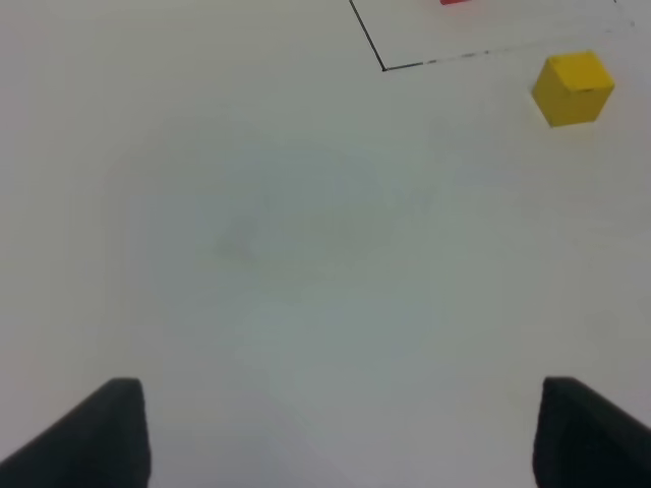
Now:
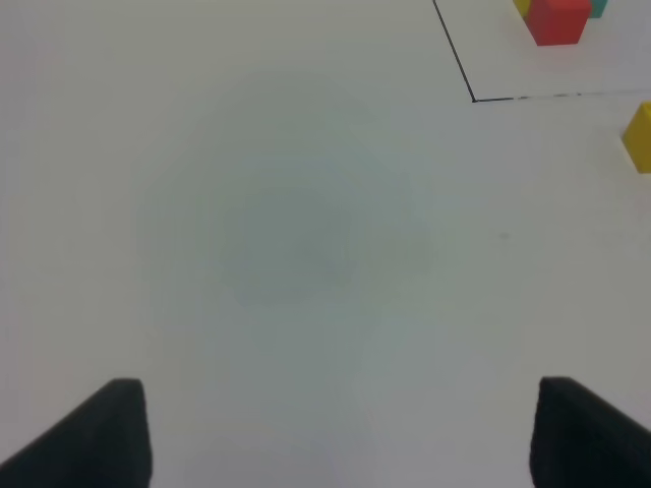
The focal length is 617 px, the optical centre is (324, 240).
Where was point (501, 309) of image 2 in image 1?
[432, 283]
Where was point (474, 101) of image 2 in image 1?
[384, 69]
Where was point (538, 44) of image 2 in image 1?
[443, 3]
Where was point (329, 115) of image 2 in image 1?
[238, 101]
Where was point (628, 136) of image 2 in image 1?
[537, 91]
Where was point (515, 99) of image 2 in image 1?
[424, 63]
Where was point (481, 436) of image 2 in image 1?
[424, 415]
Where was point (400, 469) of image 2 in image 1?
[348, 461]
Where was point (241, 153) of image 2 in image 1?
[150, 152]
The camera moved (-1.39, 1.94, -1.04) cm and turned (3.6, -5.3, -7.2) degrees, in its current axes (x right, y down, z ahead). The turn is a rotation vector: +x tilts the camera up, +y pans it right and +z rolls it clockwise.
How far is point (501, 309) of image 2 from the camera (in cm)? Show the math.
Same point in image 1: (432, 283)
Lens distortion: small
With the camera's turn undone = (432, 283) rotated by (-3.6, 5.3, 7.2) degrees = (484, 341)
Parallax in y = 341 - 309 = 32 px
Pixels from centre = 341 - 240 = 101 px
Depth = (focal length · move down - pixels from centre · move ahead) / parallax = (617 · 1.94 - 101 · (-1.04)) / 32 = (1196.98 - (-105.04)) / 32 = 1302.02 / 32 = 40.7 cm
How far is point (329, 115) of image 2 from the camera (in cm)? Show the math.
Same point in image 1: (238, 101)
Lens distortion: small
With the camera's turn undone = (238, 101) rotated by (-3.6, 5.3, 7.2) degrees = (311, 136)
Parallax in y = 136 - 115 = 21 px
Pixels from centre = 136 - 240 = -104 px
Depth = (focal length · move down - pixels from centre · move ahead) / parallax = (617 · 1.94 - (-104) · (-1.04)) / 21 = (1196.98 - 108.16) / 21 = 1088.82 / 21 = 51.8 cm
